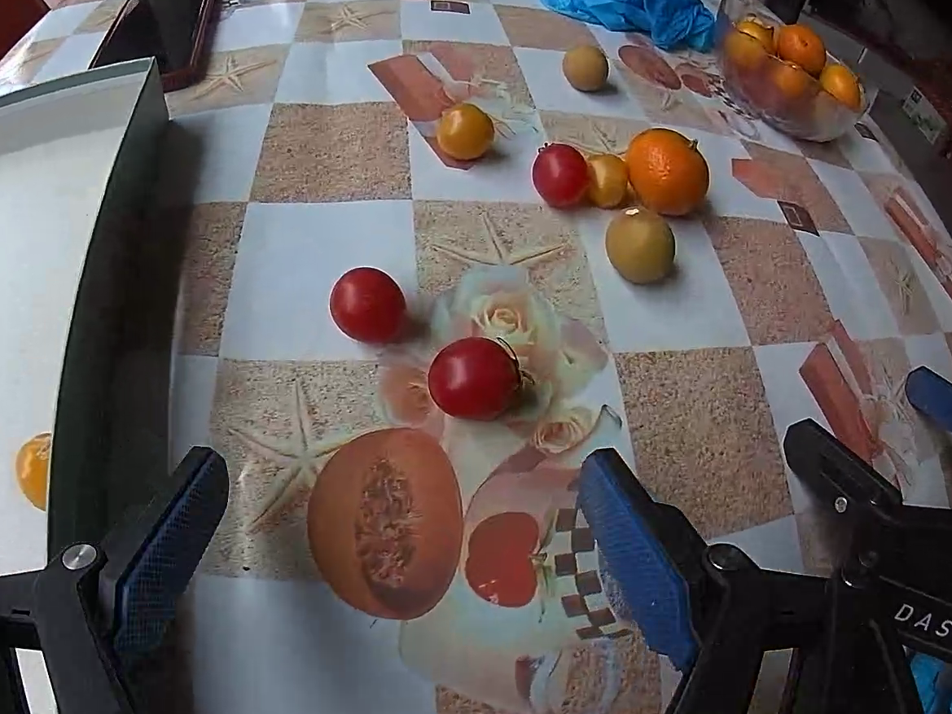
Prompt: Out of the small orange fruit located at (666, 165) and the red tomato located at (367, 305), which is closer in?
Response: red tomato

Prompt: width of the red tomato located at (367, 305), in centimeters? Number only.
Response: 2.2

